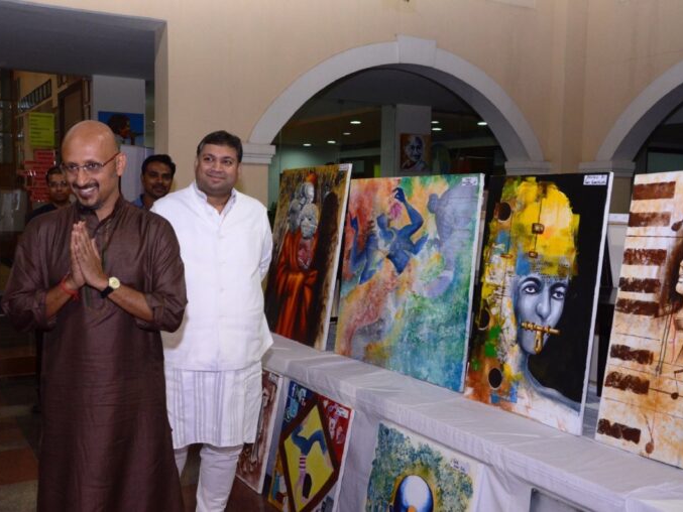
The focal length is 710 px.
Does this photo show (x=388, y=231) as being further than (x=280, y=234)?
No

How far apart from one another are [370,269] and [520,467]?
52.8 inches

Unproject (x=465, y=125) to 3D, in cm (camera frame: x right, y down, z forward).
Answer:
(163, -171, 936)

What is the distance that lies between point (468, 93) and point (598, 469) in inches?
188

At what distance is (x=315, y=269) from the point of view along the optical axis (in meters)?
3.75

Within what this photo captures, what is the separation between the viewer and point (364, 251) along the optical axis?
3.44 metres

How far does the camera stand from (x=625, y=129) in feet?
20.1

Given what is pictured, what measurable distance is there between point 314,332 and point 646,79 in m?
3.97

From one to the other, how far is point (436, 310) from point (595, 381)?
2.39 feet

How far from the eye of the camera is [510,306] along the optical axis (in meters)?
2.62

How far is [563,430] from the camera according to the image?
241cm

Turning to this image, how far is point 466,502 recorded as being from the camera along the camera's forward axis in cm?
243

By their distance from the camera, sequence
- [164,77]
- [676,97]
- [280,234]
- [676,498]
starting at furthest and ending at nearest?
1. [676,97]
2. [164,77]
3. [280,234]
4. [676,498]

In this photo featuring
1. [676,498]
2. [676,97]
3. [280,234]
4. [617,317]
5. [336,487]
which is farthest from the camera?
[676,97]

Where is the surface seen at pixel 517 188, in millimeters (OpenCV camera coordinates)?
(660, -252, 2685)

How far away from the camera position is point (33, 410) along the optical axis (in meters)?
4.94

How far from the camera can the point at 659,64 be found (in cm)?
583

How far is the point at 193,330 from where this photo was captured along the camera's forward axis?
266 cm

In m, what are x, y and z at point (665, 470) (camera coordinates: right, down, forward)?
(0.94, 0.62, 2.08)

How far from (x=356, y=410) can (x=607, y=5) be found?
16.0ft

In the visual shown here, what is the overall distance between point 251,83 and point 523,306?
331cm

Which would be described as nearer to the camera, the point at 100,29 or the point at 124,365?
the point at 124,365

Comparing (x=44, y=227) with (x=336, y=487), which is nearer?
(x=44, y=227)
